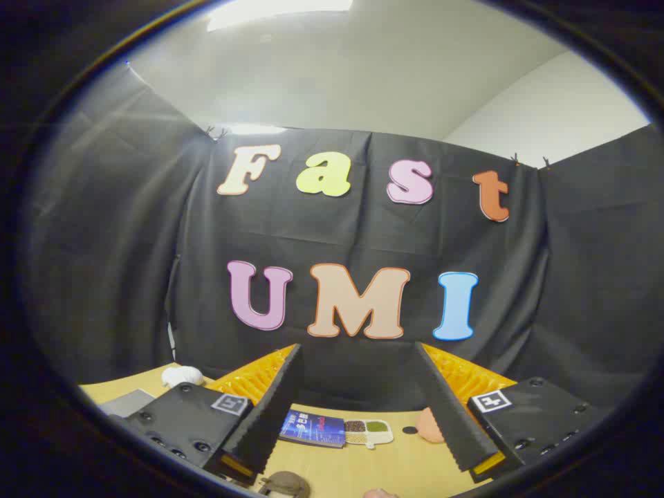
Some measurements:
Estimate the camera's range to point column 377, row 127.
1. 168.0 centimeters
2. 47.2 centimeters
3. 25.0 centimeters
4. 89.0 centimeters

1

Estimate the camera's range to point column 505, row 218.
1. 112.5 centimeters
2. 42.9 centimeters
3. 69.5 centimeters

3

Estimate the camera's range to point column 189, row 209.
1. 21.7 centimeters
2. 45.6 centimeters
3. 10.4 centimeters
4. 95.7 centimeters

4

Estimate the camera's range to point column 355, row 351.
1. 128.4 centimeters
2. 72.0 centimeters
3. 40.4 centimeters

2

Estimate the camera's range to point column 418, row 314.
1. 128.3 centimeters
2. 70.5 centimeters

2

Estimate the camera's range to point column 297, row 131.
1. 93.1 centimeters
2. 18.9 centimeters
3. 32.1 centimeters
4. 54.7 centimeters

1

